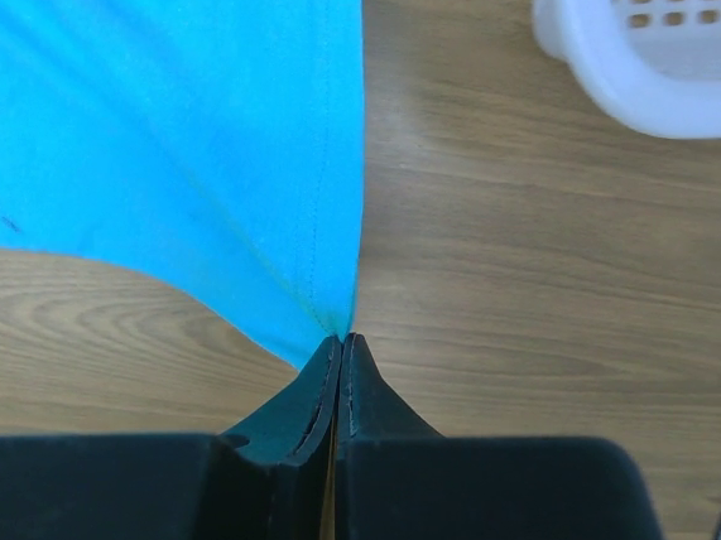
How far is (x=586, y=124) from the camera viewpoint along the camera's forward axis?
0.236 m

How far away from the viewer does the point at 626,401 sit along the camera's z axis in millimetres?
272

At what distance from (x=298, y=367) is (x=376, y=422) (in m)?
0.166

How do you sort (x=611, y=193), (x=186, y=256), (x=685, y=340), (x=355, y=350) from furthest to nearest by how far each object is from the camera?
1. (x=685, y=340)
2. (x=611, y=193)
3. (x=186, y=256)
4. (x=355, y=350)

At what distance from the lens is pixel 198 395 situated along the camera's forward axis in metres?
0.245

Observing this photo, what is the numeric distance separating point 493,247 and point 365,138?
81mm

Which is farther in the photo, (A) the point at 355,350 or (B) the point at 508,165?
(B) the point at 508,165

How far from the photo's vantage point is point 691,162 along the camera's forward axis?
0.806ft

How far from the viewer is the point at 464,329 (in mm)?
252

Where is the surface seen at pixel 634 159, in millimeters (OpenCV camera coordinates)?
(134, -54, 242)

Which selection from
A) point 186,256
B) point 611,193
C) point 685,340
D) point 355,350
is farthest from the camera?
point 685,340

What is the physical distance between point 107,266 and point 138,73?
3.37 inches

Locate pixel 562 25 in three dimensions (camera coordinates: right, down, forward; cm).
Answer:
(5.9, -7.2, 14.7)

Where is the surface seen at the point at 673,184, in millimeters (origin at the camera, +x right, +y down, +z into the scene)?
(156, -43, 247)

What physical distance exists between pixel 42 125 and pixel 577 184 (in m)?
0.241

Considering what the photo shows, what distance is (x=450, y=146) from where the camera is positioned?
0.760ft

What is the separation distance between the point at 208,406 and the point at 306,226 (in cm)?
10.4

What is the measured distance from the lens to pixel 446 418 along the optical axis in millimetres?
262

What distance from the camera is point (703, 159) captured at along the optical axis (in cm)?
24.6

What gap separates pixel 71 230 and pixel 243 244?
0.248ft

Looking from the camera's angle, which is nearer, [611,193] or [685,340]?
[611,193]

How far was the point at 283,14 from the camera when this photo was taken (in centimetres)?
20.1
